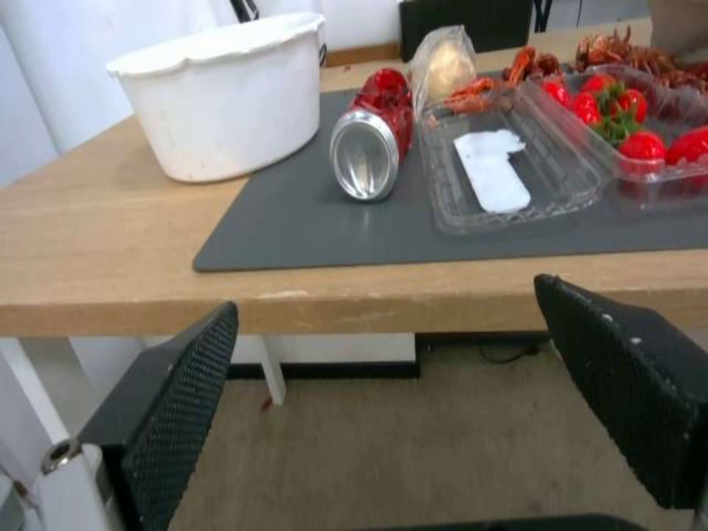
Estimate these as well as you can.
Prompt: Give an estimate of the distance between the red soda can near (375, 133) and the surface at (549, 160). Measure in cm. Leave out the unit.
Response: 13.7

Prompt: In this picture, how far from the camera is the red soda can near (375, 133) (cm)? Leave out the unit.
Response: 26.7

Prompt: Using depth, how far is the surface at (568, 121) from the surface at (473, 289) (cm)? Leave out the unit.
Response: 15.6

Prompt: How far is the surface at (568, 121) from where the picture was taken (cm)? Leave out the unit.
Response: 28.0

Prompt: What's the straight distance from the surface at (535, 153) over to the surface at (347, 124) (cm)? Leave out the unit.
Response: 15.7

